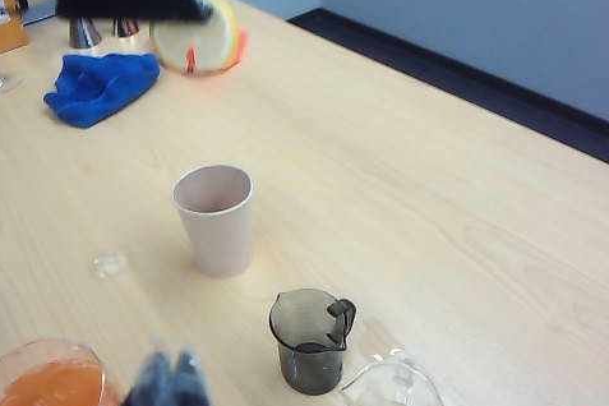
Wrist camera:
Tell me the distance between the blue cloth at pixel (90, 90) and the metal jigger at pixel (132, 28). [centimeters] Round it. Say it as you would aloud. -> Twenty-five centimetres
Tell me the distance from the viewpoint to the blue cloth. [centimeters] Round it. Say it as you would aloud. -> Eighty-eight centimetres
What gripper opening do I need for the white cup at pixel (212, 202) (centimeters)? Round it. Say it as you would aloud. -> Six centimetres
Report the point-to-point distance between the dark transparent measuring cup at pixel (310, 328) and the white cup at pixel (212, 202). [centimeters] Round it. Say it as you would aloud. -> Sixteen centimetres
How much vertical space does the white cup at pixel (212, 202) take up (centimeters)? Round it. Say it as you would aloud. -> Nine centimetres
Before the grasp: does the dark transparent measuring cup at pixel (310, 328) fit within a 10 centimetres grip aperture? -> Yes
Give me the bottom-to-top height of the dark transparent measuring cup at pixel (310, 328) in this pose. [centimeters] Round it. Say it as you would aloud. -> Six centimetres
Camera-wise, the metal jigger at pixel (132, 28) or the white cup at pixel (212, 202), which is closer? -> The white cup
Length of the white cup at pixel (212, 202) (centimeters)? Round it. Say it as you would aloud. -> Eleven centimetres
